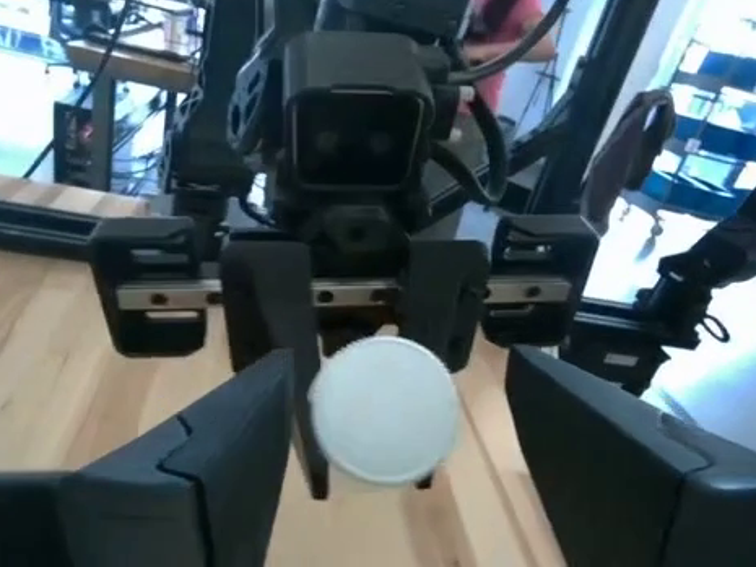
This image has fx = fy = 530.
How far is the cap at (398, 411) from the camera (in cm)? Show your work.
Actual size ~ 3.2 cm
Endpoints: (312, 411), (459, 411)
Apparent size = 459 - 312 = 147 px
Distance from the camera = focal length * actual size / apparent size = 530 * 3.2 / 147 = 11.5 cm
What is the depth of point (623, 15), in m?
0.472
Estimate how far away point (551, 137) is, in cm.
51.8
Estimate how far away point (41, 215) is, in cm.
54.9
